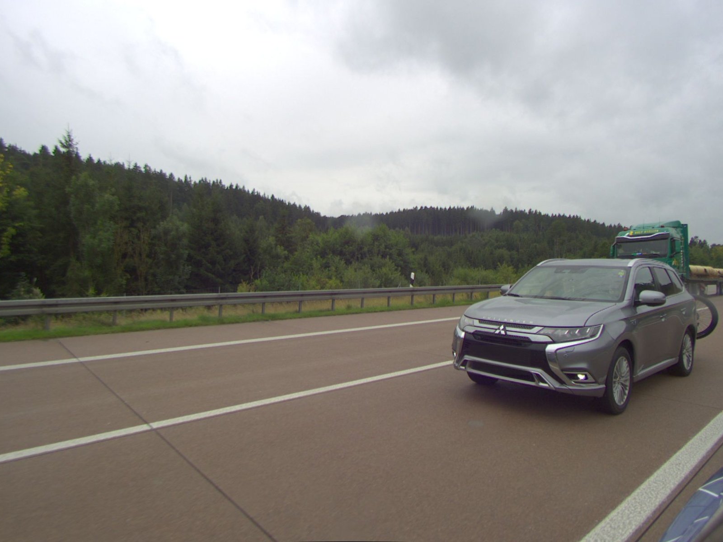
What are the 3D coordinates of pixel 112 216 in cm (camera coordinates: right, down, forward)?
(-2348, -499, 4177)

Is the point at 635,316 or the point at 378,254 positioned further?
the point at 378,254

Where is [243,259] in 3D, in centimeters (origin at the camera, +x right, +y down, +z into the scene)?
(-1491, -145, 5624)

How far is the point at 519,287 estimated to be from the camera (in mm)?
6654

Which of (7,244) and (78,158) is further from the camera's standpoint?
(78,158)

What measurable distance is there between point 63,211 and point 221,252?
1684 centimetres

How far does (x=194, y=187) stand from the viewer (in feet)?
173

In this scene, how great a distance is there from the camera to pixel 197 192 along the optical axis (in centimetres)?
5254

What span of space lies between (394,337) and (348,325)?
207 cm

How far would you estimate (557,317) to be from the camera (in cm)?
493

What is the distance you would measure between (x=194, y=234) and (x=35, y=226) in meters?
14.9

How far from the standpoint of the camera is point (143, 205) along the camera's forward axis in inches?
1739

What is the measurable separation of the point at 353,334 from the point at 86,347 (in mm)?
5148

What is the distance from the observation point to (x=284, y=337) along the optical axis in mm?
9328

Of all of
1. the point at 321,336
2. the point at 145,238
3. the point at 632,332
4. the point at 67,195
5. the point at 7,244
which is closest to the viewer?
the point at 632,332

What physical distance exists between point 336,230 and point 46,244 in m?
24.8

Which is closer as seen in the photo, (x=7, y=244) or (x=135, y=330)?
(x=135, y=330)

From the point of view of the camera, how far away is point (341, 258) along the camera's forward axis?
4045 cm

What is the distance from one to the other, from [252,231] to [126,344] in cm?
4984

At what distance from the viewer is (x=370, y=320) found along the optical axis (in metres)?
12.6

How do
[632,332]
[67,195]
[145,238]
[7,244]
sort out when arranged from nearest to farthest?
[632,332], [7,244], [67,195], [145,238]

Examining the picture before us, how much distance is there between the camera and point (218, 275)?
49.2 m

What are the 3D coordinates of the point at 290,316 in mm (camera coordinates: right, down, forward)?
(-2071, 1276, 13009)
